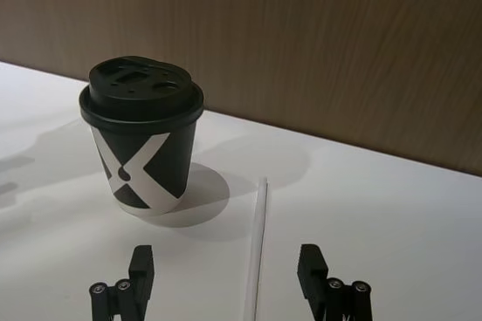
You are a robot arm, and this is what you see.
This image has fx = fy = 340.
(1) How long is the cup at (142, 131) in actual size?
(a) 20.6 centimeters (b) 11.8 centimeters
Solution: (b) 11.8 centimeters
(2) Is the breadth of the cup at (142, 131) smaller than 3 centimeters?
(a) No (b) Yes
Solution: (a) No
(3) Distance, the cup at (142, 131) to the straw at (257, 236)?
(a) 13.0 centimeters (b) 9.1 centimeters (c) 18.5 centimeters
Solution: (a) 13.0 centimeters
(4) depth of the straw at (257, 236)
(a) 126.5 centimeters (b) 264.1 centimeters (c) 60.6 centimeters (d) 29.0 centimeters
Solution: (d) 29.0 centimeters
